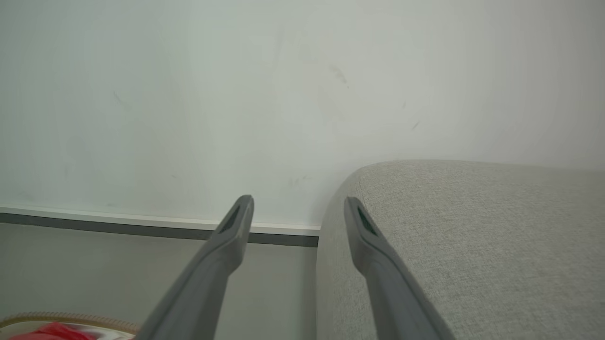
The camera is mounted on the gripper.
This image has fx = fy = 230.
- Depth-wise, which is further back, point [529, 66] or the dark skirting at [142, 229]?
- I'd go with the dark skirting at [142, 229].
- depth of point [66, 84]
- Estimated at 0.430 m.
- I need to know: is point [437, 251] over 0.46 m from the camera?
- No.
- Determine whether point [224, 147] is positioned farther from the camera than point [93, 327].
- Yes.
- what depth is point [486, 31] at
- Point [486, 31] sits about 0.356 m away.
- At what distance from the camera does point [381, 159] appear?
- It's 0.488 m away.
